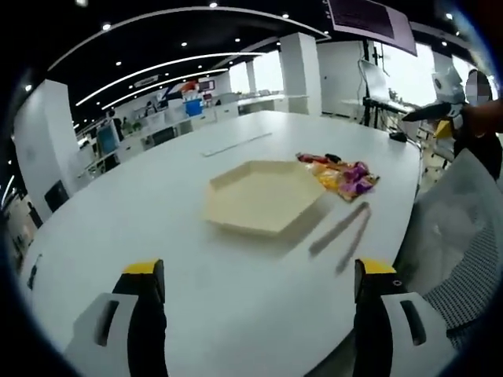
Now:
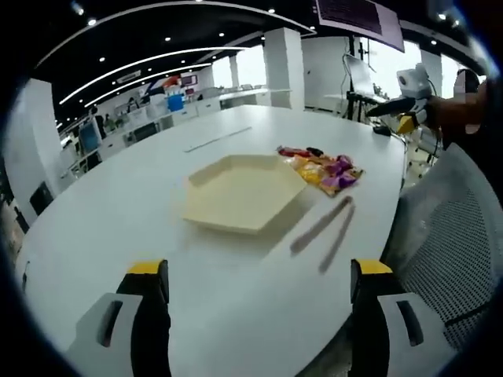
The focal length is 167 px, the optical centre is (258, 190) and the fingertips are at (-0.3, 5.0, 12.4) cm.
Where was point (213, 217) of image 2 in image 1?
[234, 220]
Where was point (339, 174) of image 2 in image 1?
[357, 180]
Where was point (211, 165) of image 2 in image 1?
[231, 170]
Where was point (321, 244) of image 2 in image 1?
[337, 248]
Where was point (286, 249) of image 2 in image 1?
[304, 252]
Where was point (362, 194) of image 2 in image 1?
[378, 200]
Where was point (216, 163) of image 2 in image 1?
[236, 168]
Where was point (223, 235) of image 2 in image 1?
[243, 236]
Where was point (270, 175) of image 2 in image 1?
[289, 180]
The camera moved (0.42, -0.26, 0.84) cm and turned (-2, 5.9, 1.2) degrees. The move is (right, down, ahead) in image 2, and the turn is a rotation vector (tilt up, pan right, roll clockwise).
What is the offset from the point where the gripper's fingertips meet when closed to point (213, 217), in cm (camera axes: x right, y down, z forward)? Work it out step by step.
In image 1: (234, 220)
Lens distortion: small
With the camera's turn undone = (234, 220) rotated by (2, -5.9, -1.2) degrees = (217, 215)
Disparity in x = 217 - 213 = 4 px, too small to triangulate
Depth by eye: about 25.3 cm
Right of the camera: about -7.0 cm
Down from the camera: about 4.2 cm
From the fingertips = (right, down, depth) - fingertips = (-7.0, 4.2, 25.3) - (-0.3, 5.0, 12.4) = (-6.7, -0.8, 12.9) cm
If I closed now, would that point be between the fingertips? no
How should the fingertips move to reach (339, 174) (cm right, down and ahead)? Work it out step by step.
In image 1: (357, 180)
Lens distortion: too large to triangulate
Depth by eye: about 30.4 cm
Right of the camera: about 16.3 cm
Down from the camera: about -3.2 cm
From the fingertips = (right, down, depth) - fingertips = (16.3, -3.2, 30.4) - (-0.3, 5.0, 12.4) = (16.6, -8.2, 18.0) cm
If I closed now, would that point be between the fingertips? no
